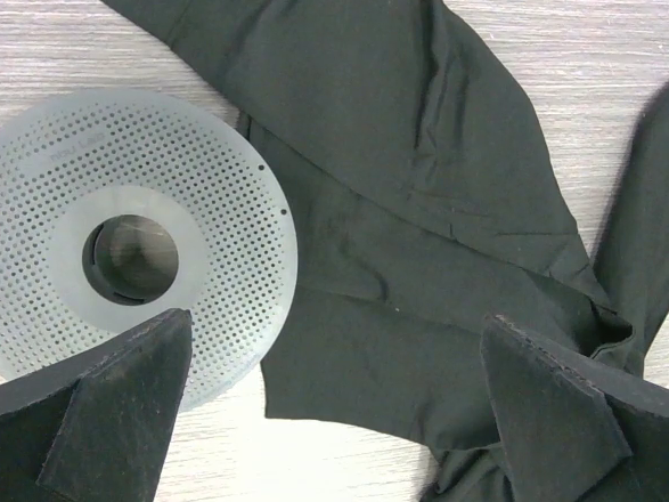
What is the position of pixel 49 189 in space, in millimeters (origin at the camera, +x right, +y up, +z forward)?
(-160, 34, 279)

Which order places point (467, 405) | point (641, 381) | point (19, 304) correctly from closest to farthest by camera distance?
point (641, 381), point (19, 304), point (467, 405)

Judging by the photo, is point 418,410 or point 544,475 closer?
point 544,475

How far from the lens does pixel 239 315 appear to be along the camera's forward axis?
1.005 feet

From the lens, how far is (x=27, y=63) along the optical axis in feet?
1.09

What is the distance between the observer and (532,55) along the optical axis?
39.4 centimetres

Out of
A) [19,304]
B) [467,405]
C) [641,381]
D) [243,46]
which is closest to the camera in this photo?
[641,381]

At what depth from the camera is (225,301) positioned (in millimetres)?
304

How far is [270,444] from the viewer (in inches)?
15.22

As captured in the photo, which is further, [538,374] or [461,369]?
[461,369]

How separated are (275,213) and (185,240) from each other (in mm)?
56

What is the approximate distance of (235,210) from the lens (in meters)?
0.30

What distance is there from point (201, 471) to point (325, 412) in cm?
10.7

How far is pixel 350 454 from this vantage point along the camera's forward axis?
399 mm

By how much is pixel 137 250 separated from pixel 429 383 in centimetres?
23.6

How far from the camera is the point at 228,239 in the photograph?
0.30 meters

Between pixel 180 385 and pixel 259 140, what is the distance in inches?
9.09

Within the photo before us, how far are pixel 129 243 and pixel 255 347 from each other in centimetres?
12.6

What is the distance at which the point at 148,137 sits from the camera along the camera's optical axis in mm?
287

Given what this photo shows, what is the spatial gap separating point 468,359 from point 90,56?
342 millimetres

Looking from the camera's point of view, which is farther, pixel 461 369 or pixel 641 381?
pixel 461 369

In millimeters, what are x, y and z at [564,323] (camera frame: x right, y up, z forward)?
(171, -54, 360)

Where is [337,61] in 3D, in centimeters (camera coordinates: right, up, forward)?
(0.3, 13.4, 35.2)
